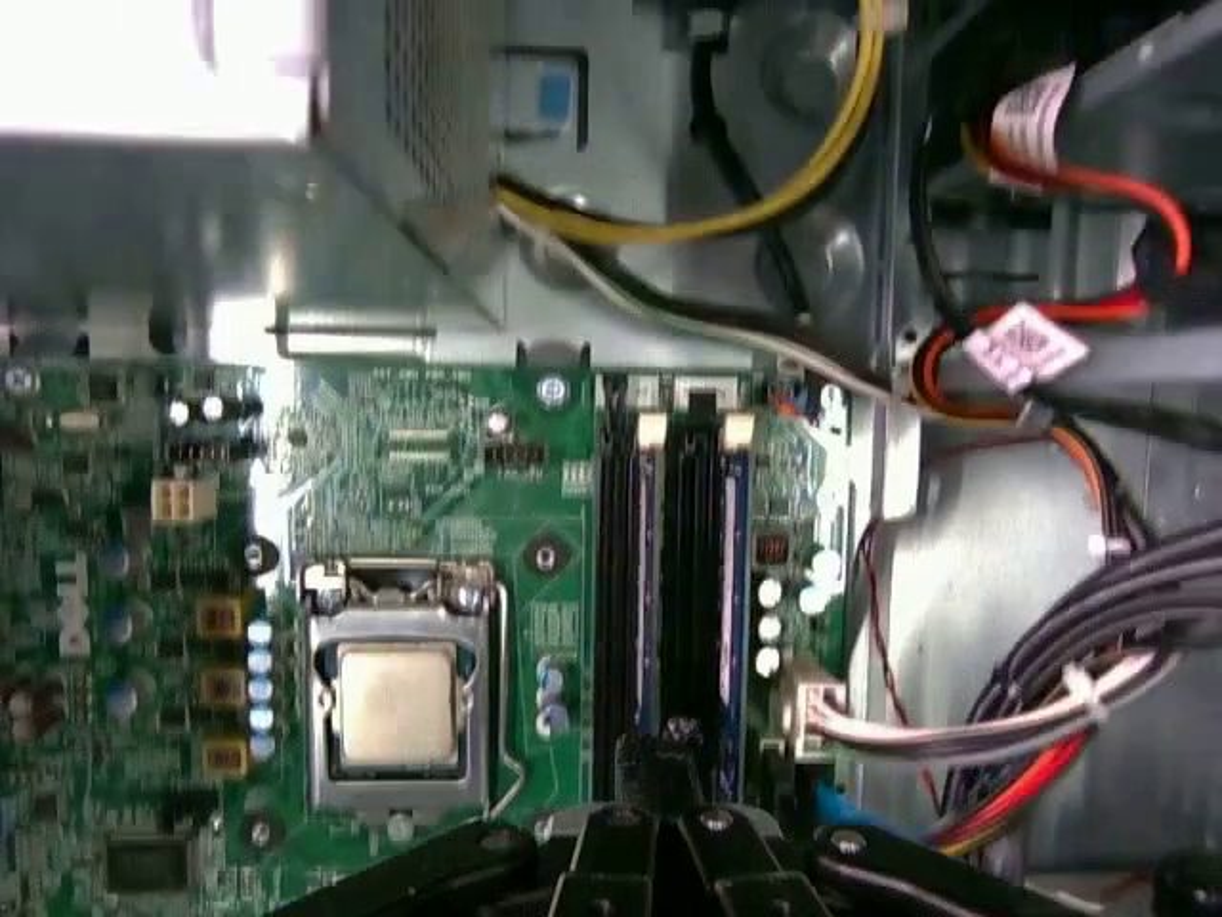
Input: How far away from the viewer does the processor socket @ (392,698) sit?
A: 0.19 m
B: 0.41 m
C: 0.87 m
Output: A: 0.19 m
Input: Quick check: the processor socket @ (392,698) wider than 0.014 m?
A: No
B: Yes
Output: B: Yes
